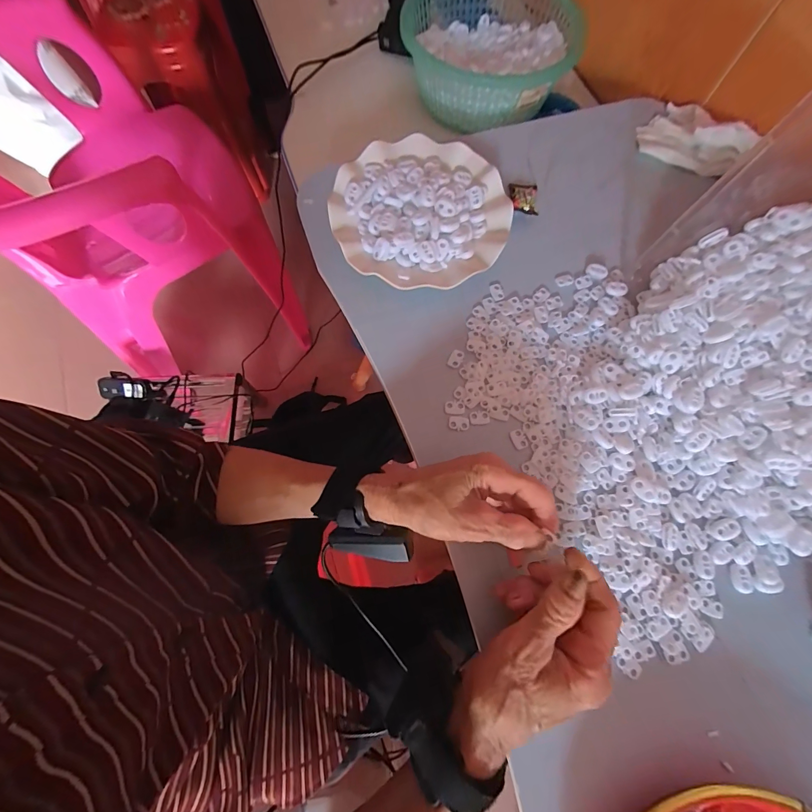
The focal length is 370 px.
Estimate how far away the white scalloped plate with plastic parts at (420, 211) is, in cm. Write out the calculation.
Opposite edges: (327, 211), (513, 211)
Physical size ≈ 19.7 cm
Size in pixels = 513 - 327 = 186 px
Depth = focal length × physical size / size in pixels = 370 × 19.7 / 186 = 39.2 cm
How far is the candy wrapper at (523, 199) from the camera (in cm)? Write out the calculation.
Opposite edges: (524, 183), (524, 214)
Physical size ≈ 3.4 cm
Size in pixels = 214 - 183 = 31 px
Depth = focal length × physical size / size in pixels = 370 × 3.4 / 31 = 40.6 cm
